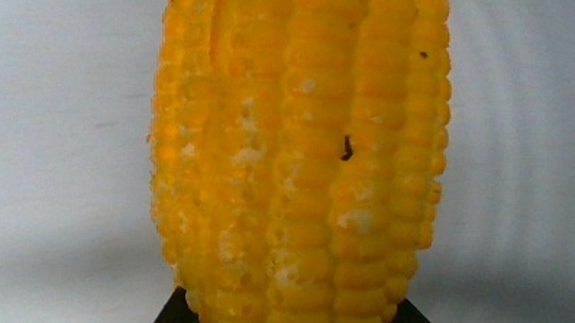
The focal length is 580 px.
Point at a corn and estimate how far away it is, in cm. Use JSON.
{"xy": [301, 94], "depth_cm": 7.5}
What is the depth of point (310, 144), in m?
0.075
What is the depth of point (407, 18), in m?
0.078
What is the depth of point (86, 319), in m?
0.148
